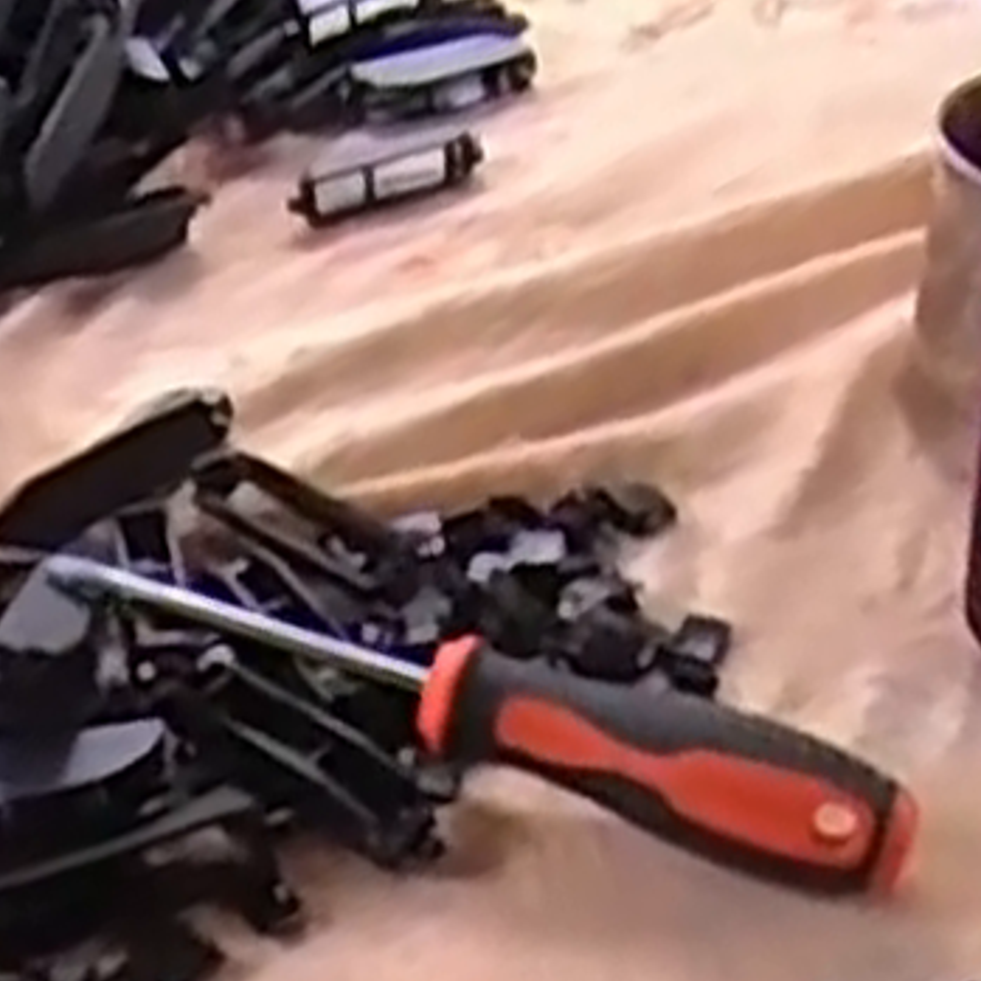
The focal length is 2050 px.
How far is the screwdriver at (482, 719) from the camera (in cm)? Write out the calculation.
Opposite edges: (56, 558), (902, 873)
Real size across the line of sight ≈ 20.6 cm
Size in the image = sqrt((902 - 56)^2 + (873 - 558)^2) = 903 px
Depth = focal length * real size / size in the image = 2050 * 20.6 / 903 = 46.8 cm
